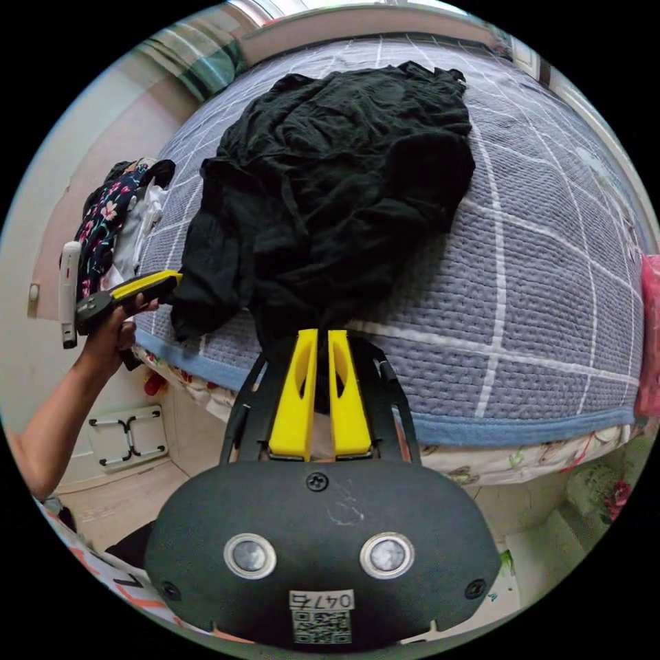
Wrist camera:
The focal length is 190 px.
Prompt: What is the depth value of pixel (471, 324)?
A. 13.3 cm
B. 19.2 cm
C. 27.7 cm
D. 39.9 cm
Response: A.

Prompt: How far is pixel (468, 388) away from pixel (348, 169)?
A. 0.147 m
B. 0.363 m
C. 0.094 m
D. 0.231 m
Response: D.

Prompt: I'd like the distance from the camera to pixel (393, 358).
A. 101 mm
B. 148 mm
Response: B.

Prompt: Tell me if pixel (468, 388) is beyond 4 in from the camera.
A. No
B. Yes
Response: B.

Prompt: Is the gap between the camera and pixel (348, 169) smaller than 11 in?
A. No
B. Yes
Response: B.

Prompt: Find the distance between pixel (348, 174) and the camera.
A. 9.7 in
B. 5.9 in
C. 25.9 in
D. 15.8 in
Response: B.

